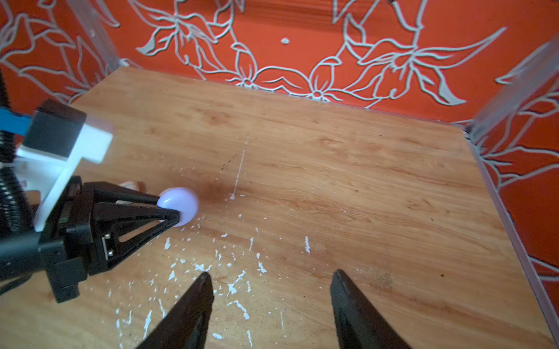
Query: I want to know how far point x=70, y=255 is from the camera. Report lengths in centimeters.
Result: From where the picture was taken, point x=70, y=255 is about 16.1 cm away.
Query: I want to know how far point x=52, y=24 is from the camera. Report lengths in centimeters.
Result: From where the picture was taken, point x=52, y=24 is about 55.0 cm away.
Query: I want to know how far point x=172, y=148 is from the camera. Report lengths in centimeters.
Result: From where the picture was taken, point x=172, y=148 is about 48.6 cm away.
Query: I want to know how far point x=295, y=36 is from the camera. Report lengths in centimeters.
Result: From where the picture was taken, point x=295, y=36 is about 52.4 cm away.
